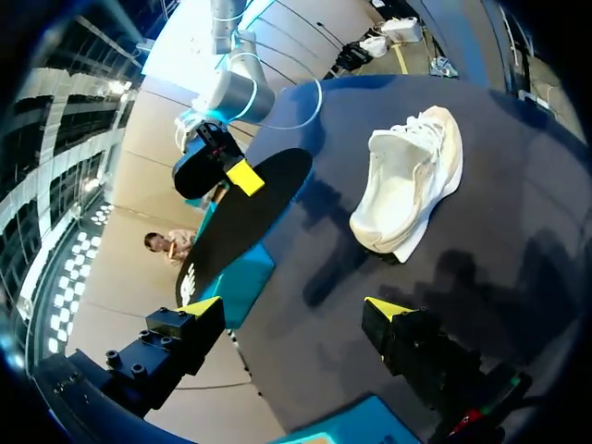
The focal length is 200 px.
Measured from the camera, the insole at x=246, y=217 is 7.3 in away.
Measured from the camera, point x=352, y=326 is 12.5 in away.
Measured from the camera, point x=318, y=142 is 21.0 in away.
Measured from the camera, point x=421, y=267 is 10.2 in away.
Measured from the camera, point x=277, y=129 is 30.3 in away.
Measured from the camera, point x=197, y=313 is 3.0 in away.
